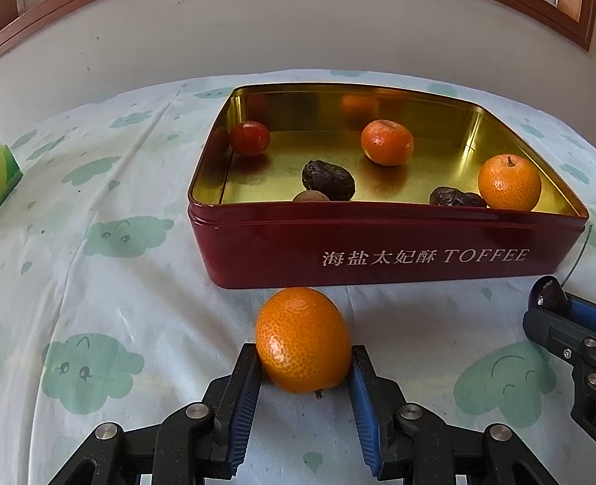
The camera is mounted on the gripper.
Of the red toffee tin located at column 381, row 250 and the spot at column 392, row 68, which is a longer way from the camera?
=> The spot at column 392, row 68
Of the cloud-print cloth located at column 91, row 375 and the spot at column 500, row 201, which is a longer way from the camera?
=> The spot at column 500, row 201
Of the spot at column 393, row 42 and the spot at column 372, row 438, which is a longer way from the camera?
=> The spot at column 393, row 42
Of the spot at column 154, row 241 and the spot at column 513, row 205, which is a longer way from the camera?
=> The spot at column 154, row 241
